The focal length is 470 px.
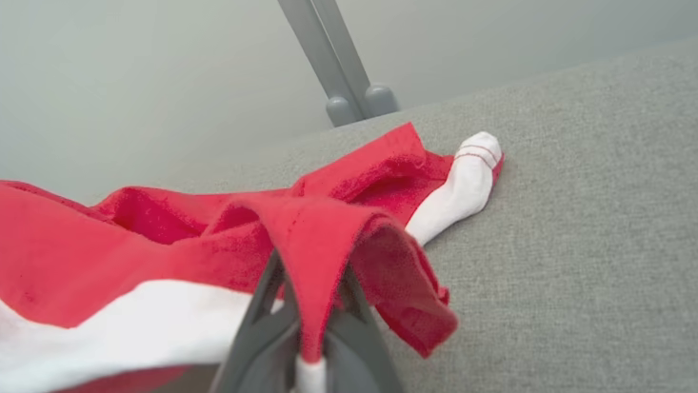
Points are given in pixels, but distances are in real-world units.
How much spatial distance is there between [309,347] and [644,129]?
0.27 m

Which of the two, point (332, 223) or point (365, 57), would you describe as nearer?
point (332, 223)

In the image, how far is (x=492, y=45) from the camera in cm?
64.7

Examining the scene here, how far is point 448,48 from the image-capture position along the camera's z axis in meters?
0.66

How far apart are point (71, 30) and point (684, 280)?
87.0cm

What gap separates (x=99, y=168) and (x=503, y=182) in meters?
0.96

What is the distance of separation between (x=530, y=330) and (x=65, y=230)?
20.1 cm

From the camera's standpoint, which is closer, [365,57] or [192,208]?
[192,208]

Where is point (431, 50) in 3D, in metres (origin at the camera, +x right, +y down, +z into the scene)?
(0.111, -0.198, 0.666)

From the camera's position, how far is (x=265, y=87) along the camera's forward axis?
75.8cm

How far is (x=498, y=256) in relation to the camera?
0.25 meters

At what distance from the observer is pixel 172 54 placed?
74.7 centimetres

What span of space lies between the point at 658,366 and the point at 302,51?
61.3 cm

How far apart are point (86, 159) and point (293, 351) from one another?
42.29 inches

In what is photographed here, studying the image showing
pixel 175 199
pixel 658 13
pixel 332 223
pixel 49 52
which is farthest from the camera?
pixel 49 52

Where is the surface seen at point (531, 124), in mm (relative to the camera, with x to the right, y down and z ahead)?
(116, -46, 321)

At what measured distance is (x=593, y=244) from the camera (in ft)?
0.77

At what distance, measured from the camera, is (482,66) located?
0.67 meters

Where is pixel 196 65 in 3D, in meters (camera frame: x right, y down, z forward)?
(-0.249, -0.216, 0.752)

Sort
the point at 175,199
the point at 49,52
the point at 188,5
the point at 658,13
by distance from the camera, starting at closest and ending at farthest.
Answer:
the point at 175,199, the point at 658,13, the point at 188,5, the point at 49,52

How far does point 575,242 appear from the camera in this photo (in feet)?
0.78

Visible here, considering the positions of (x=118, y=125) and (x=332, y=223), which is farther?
(x=118, y=125)

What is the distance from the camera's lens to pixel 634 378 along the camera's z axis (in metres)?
0.19
